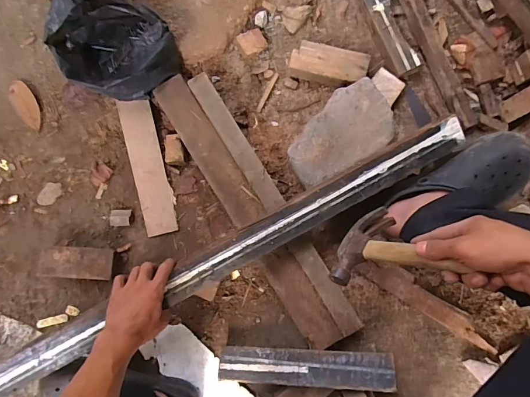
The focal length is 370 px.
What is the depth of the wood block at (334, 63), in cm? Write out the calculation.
Opposite edges: (290, 56), (367, 74)
Physical size ≈ 14.8 cm
Apparent size = sqrt((367 - 290)^2 + (74 - 56)^2) = 79 px
Depth = focal length * physical size / apparent size = 370 * 14.8 / 79 = 69.3 cm
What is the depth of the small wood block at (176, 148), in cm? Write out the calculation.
Opposite edges: (173, 134), (175, 165)
Physical size ≈ 6.0 cm
Apparent size = sqrt((175 - 173)^2 + (165 - 134)^2) = 31 px
Depth = focal length * physical size / apparent size = 370 * 6.0 / 31 = 71.6 cm
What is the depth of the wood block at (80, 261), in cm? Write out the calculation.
Opposite edges: (38, 260), (112, 265)
Physical size ≈ 13.7 cm
Apparent size = sqrt((112 - 38)^2 + (265 - 260)^2) = 74 px
Depth = focal length * physical size / apparent size = 370 * 13.7 / 74 = 68.5 cm
